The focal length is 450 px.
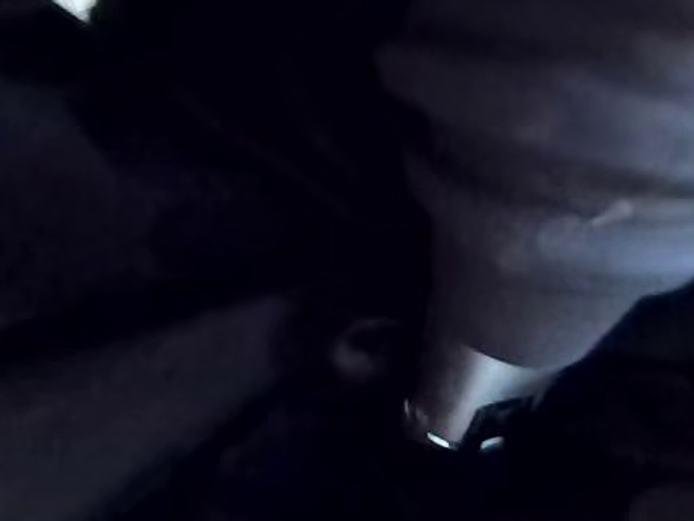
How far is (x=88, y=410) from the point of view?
6.1 cm

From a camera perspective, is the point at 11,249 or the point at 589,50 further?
the point at 11,249

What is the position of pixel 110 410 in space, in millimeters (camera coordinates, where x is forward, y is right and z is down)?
(62, -32, 20)

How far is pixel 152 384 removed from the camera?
0.217 ft

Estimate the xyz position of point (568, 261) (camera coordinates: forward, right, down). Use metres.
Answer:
(0.050, 0.025, 0.000)

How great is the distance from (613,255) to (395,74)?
0.102ft

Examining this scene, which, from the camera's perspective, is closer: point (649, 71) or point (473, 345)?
point (649, 71)

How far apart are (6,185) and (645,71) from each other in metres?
0.079

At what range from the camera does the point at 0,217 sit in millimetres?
67

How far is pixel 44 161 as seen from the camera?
0.071m

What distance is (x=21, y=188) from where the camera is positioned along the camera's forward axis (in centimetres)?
6.9

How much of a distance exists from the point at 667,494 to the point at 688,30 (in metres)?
0.053

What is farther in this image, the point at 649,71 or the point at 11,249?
the point at 11,249

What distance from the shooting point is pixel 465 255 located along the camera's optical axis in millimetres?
56

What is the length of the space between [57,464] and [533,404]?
2.60 inches

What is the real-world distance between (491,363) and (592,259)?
0.021 m

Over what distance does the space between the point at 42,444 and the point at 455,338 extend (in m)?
0.054

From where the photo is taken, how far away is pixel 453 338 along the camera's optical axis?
6.3 centimetres

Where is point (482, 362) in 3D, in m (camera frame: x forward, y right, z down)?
(0.063, 0.019, 0.015)

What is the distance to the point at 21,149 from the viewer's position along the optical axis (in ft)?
0.232

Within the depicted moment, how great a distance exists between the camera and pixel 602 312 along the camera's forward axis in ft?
0.176
